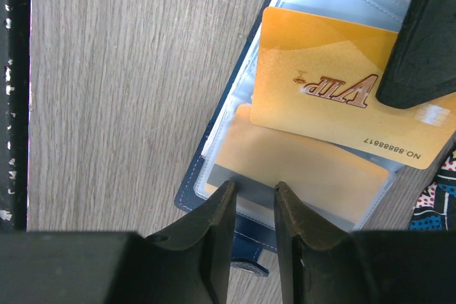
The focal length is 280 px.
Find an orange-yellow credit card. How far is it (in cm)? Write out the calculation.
Location: (323, 54)
Edge pixels: (350, 146), (382, 30)
Apparent span = √((382 - 350)² + (146 - 30)²) = 120 px
Actual span ≈ 5.2 cm
Depth = focal length × actual span / apparent span = 280 × 5.2 / 120 = 12.1 cm
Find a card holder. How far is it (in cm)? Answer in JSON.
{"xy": [378, 12], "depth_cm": 11.7}
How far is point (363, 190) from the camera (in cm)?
14.6
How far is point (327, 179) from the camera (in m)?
0.145
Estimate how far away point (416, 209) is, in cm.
16.0
